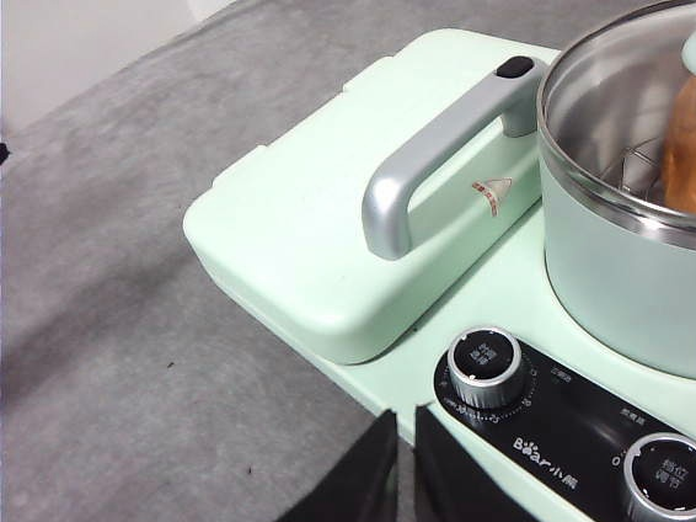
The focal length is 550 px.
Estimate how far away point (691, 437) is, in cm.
22.6
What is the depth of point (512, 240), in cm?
31.2
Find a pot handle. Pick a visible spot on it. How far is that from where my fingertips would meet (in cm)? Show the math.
Where the fingertips would meet: pixel (407, 426), depth ≈ 12.3 cm
Pot handle: pixel (504, 92), depth ≈ 28.3 cm
Ahead = object depth − fingertip depth = 28.3 − 12.3 = 16.0 cm
Right of the fingertips ≈ 5.1 cm
Down from the fingertips ≈ -13.2 cm
Straight-line distance = √(ahead² + right² + down²) = √(16.0² + 5.1² + (-13.2)²) = 21.4 cm
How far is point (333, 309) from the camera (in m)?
0.269
